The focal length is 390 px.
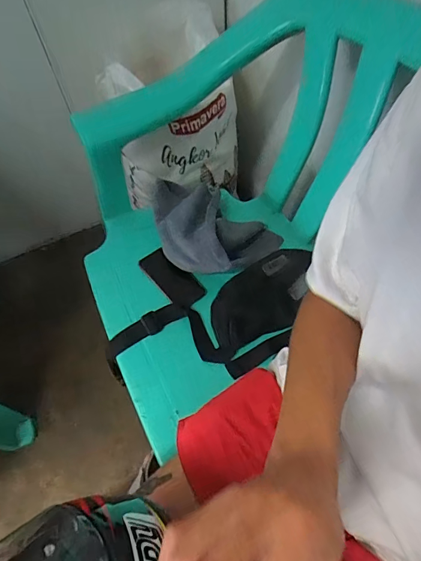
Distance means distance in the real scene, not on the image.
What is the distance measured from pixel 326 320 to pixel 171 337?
34.5 cm

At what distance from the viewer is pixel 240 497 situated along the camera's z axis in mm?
230

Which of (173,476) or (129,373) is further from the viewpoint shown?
(129,373)

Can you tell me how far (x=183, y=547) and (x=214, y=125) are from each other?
82.1cm

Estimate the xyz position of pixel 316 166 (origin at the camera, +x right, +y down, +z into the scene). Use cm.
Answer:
(19.0, -20.4, 70.0)

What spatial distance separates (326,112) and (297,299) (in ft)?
1.02

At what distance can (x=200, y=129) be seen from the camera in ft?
2.78

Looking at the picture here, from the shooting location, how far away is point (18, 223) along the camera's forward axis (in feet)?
4.32

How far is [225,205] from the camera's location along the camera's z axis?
0.81 m

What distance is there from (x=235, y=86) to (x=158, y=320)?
574mm

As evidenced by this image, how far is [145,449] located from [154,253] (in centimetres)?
56.1

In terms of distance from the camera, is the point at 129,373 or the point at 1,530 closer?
the point at 129,373

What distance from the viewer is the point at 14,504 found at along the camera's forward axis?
934mm

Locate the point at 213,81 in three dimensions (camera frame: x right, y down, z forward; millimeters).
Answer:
(5, -355, 695)

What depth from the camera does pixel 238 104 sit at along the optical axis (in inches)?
36.99

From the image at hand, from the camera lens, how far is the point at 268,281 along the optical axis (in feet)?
2.23

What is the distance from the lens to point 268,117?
1010 millimetres

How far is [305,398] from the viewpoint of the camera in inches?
13.90

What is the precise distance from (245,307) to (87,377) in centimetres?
61.9

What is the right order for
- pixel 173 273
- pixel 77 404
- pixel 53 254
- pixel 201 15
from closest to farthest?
pixel 173 273 < pixel 201 15 < pixel 77 404 < pixel 53 254

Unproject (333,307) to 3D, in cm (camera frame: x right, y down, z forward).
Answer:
(13.2, 2.9, 42.0)

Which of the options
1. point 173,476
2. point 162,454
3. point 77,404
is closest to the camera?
point 173,476

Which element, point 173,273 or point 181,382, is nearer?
point 181,382
